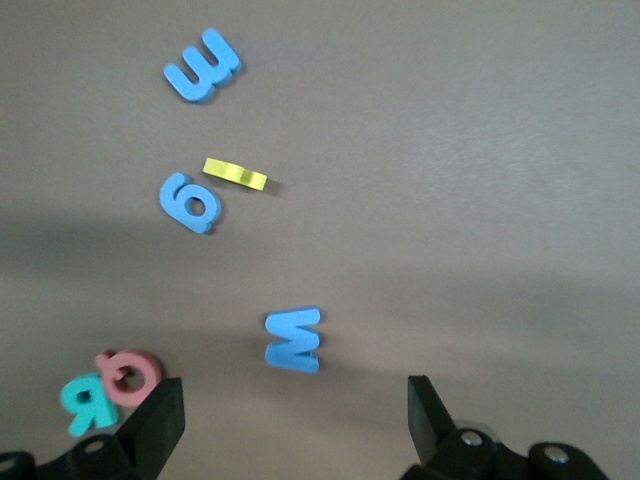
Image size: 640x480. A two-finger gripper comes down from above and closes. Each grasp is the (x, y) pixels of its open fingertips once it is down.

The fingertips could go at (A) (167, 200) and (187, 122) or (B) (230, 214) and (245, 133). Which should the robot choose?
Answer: B

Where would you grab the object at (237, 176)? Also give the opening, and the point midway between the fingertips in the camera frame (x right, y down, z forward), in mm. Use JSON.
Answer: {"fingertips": [[219, 197], [233, 144]], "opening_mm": 31, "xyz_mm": [-53, -39, 214]}

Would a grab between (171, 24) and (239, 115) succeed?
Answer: Yes

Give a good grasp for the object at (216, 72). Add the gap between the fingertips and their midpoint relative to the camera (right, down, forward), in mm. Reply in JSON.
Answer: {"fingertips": [[175, 36], [233, 103]], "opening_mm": 47, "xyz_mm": [-65, -94, 212]}

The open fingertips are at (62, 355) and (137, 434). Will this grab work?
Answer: Yes

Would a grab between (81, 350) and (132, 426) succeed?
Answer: Yes

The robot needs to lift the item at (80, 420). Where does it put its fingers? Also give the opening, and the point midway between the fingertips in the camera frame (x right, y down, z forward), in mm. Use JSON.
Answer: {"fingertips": [[75, 352], [143, 420]], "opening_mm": 57, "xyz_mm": [-127, 87, 230]}

